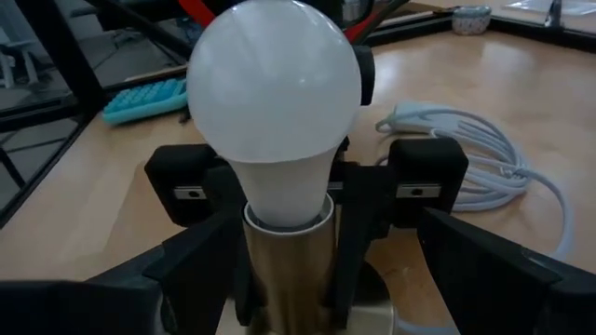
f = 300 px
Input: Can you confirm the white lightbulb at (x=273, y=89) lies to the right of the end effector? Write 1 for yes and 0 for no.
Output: 0
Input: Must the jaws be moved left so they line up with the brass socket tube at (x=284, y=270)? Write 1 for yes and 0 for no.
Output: 1
